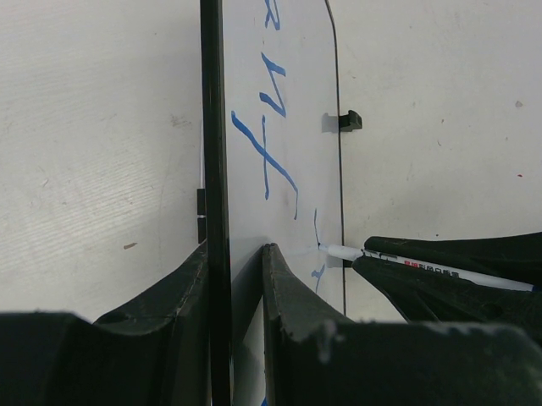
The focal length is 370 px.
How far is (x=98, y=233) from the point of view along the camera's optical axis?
33.1 centimetres

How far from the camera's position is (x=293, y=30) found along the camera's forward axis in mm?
214

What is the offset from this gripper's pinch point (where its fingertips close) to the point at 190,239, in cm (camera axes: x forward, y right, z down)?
(21.0, -6.8, 1.8)

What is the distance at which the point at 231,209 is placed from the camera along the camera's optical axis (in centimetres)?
11.5

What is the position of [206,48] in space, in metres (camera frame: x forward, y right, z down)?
(0.112, -0.020, -0.047)

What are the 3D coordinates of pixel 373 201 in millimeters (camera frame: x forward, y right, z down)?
(429, 117, -1)

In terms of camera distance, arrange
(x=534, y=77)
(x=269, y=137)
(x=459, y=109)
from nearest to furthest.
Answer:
1. (x=269, y=137)
2. (x=459, y=109)
3. (x=534, y=77)

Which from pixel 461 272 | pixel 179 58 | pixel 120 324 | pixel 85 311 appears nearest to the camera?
pixel 120 324

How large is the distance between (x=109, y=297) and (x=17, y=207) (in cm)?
11.4

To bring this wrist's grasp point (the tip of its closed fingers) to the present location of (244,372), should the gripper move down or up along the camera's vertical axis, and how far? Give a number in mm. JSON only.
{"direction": "down", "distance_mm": 36}

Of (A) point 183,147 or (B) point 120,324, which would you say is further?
(A) point 183,147

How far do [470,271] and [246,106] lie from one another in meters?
0.150

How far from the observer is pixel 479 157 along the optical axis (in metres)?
0.484

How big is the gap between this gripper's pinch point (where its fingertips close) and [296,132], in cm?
8.8

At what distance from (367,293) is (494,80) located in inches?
13.10

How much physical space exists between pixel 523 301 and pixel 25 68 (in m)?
0.399

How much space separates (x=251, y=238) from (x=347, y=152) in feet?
1.022

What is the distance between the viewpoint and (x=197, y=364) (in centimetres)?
9.8

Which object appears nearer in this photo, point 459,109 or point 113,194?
point 113,194

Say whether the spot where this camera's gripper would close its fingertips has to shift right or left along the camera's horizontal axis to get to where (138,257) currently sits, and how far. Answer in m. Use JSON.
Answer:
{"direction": "left", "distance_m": 0.114}

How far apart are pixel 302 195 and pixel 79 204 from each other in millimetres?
222

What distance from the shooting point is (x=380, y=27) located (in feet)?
1.444

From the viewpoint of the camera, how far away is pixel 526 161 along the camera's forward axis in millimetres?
511

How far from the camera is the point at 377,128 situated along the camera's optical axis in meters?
0.433

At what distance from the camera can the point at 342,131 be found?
41.6cm

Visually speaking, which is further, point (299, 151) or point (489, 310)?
point (299, 151)

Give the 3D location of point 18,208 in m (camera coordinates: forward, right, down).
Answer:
(0.309, -0.223, 0.005)
